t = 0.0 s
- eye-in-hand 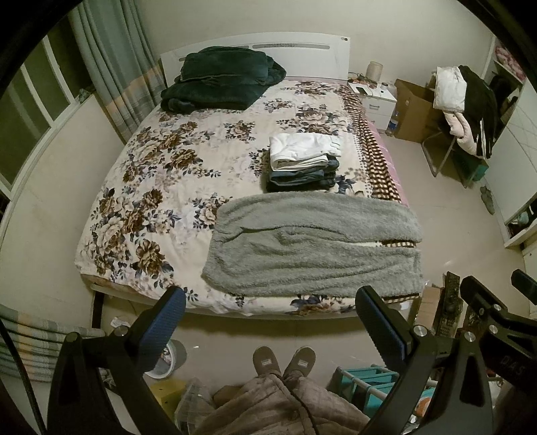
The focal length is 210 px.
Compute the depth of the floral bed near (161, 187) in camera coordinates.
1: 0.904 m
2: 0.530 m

1

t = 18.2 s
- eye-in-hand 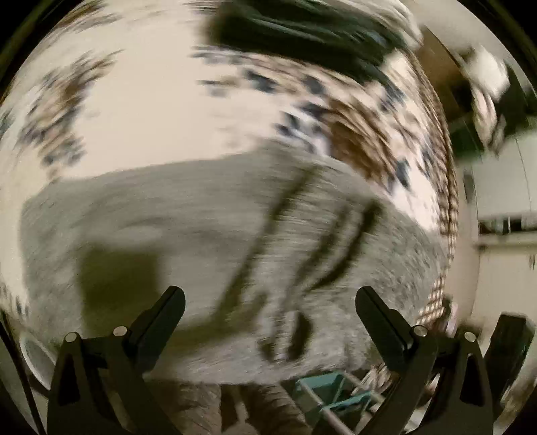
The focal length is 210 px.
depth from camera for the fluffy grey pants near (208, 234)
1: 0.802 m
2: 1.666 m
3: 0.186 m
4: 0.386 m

3

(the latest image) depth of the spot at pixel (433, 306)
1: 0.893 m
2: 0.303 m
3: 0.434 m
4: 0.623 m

2

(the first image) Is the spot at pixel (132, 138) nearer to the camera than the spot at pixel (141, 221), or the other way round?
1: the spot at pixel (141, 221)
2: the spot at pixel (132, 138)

1

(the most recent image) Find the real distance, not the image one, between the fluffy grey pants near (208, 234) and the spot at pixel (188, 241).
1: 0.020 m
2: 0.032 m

1

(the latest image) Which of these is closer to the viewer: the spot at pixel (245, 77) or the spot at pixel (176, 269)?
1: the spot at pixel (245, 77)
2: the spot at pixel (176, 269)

2

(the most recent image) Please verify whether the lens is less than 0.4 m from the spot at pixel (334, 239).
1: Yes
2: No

1

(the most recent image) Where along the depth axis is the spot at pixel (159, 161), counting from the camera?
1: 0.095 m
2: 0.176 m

2

